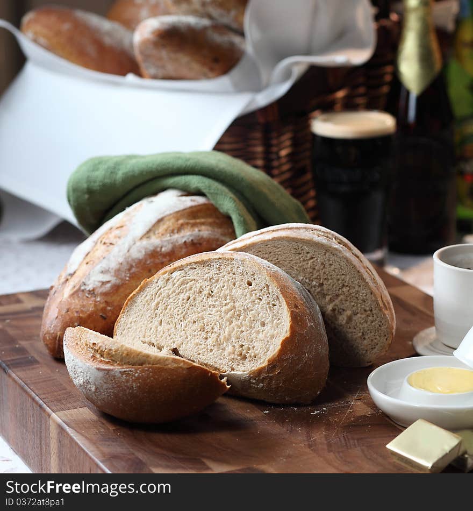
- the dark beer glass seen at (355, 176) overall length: 0.6 feet
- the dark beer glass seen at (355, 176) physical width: 0.3 feet
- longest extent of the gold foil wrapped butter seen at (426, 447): 0.2 feet
